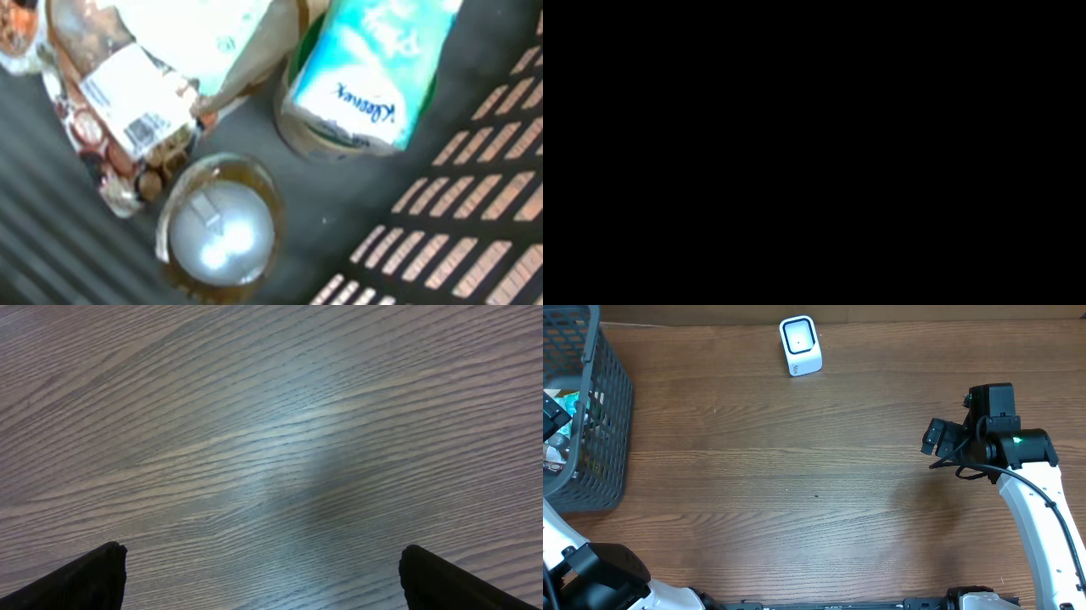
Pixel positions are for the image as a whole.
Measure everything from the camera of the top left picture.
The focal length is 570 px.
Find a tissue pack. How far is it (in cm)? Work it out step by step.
Location: (367, 46)
Endpoints: (322, 28), (436, 76)
Span in the image = √((436 - 322)² + (76 - 28)²) = 124 px
True span ≈ 5.0 cm
Depth = focal length × true span / span in the image = 570 × 5.0 / 124 = 23.0 cm
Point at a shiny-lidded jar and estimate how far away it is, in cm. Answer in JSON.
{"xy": [215, 228], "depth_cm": 16.4}
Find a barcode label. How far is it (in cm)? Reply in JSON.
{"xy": [138, 96], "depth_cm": 29.1}
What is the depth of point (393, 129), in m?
0.23
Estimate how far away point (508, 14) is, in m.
0.34
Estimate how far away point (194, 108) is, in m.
0.30
